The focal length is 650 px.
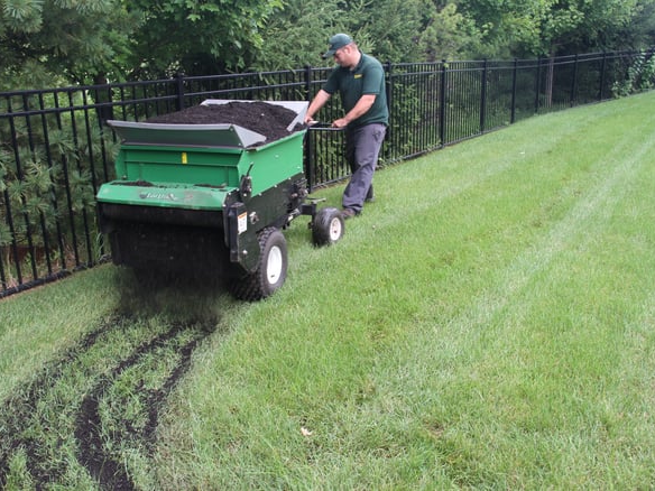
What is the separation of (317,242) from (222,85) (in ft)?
9.17

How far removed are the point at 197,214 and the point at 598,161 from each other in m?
6.96

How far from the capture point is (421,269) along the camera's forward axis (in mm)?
5112

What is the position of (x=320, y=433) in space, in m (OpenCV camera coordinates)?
(-0.03, 0.88, 3.04)

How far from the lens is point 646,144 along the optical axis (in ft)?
34.6

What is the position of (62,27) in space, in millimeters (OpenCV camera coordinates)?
(-2115, -1739, 5180)

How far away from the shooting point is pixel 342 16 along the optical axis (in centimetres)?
1048

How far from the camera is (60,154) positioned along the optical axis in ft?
18.3

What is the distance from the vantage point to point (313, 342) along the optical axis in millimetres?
3887

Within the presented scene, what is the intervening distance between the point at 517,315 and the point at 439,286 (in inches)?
27.5

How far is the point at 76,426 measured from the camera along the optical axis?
3199 millimetres

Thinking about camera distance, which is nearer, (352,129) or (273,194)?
(273,194)

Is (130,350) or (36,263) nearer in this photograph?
(130,350)

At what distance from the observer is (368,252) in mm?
5640

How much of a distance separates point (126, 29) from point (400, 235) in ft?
10.2

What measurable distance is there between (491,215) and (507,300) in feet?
7.60

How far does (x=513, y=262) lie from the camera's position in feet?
17.3

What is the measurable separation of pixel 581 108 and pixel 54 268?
15525mm

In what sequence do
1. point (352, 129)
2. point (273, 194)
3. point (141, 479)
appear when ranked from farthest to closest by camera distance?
point (352, 129) → point (273, 194) → point (141, 479)

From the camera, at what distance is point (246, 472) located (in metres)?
2.80

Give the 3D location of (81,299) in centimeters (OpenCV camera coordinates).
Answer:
(-179, 40, 473)

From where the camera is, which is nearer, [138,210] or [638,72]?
[138,210]

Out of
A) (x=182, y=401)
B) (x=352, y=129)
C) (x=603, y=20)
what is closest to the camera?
(x=182, y=401)
